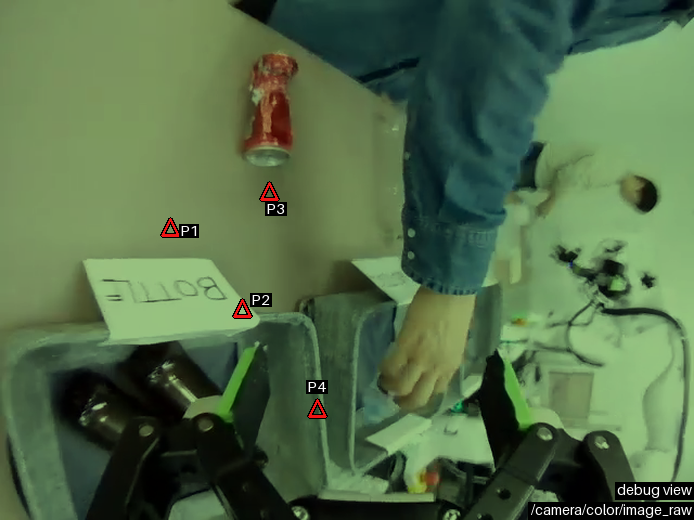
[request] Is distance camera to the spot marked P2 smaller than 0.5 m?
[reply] yes
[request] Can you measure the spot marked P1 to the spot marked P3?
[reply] 0.143 m
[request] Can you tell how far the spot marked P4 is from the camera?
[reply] 0.381 m
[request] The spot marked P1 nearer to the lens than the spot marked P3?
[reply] yes
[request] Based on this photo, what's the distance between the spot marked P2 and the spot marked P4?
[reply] 0.133 m
